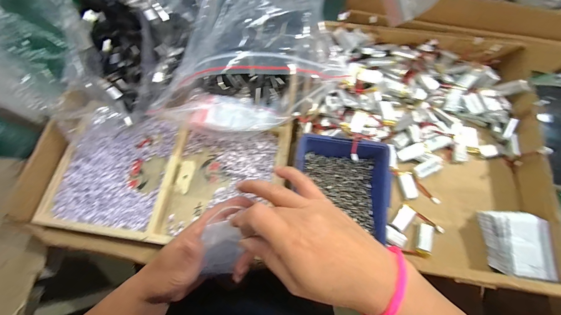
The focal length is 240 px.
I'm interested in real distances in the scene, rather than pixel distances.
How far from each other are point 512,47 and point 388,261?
449mm

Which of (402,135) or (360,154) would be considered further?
(402,135)

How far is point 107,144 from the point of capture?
0.377 metres

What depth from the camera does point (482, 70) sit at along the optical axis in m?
0.380

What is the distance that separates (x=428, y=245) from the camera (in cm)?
33.1

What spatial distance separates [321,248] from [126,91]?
14.98 inches

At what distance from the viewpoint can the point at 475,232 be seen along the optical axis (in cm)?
34.1

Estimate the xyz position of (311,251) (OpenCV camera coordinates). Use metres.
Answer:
(0.022, 0.067, 0.171)

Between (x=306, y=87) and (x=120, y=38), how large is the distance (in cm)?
29.3

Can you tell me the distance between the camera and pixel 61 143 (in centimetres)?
34.8

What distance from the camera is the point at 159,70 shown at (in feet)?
1.261

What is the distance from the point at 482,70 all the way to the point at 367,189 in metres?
0.273

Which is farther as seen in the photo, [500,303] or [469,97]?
[500,303]

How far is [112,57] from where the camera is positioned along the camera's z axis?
363 millimetres

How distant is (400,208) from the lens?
353 millimetres

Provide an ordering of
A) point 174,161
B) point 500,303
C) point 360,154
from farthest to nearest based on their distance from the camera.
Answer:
point 500,303
point 174,161
point 360,154

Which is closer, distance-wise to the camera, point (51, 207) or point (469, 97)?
point (51, 207)

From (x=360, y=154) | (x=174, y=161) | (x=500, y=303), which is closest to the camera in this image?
(x=360, y=154)

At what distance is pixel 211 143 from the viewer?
0.383m

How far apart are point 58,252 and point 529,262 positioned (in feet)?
2.194

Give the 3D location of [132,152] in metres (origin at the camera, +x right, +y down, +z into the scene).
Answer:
(-0.235, -0.008, 0.382)

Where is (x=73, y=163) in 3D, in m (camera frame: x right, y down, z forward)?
(-0.310, 0.009, 0.359)

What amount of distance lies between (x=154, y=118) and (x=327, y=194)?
0.973ft
